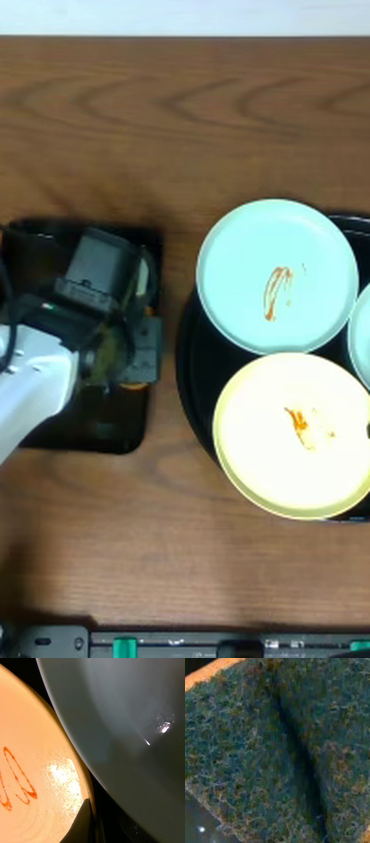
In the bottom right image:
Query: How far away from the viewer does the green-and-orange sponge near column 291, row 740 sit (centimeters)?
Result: I'd say 7.4 cm.
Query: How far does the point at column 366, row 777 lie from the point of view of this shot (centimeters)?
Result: I'd say 7.1 cm.
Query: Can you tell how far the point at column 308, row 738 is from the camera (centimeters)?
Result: That's 7.4 cm.
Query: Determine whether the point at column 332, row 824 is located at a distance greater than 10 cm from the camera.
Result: No.
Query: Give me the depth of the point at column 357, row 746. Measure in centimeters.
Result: Somewhere near 7.1 cm.
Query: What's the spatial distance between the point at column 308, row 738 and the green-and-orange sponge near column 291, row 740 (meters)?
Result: Straight line: 0.003 m.
